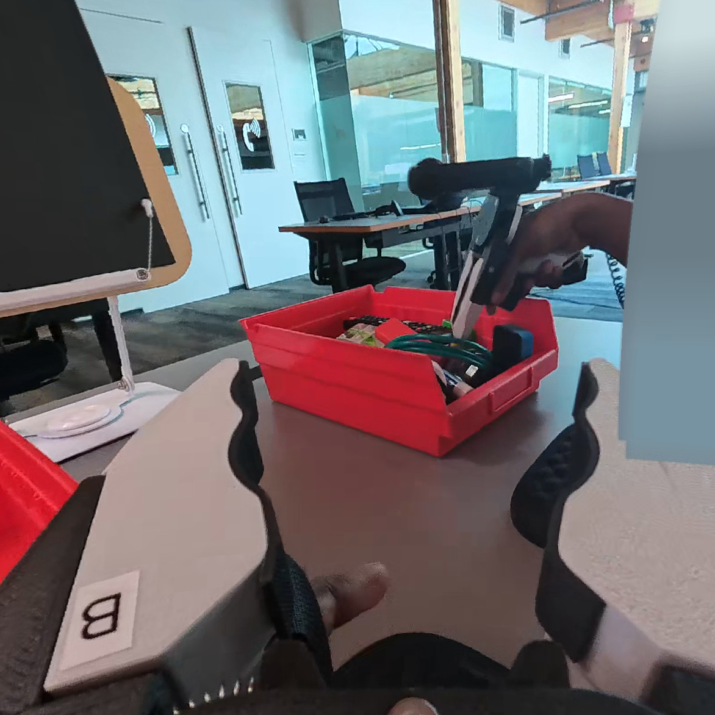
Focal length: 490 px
**Between the grey table at 401,504 and the bin at 338,365, how far is it? In cm, please.**
Close to 15.8 centimeters.

**Let me know the depth of the grey table at 401,504. In cm, please.**
37.5 centimeters or so.

**Does the gap between the lens and the bin at 338,365 exceed 89 centimeters? (yes/no)**
no

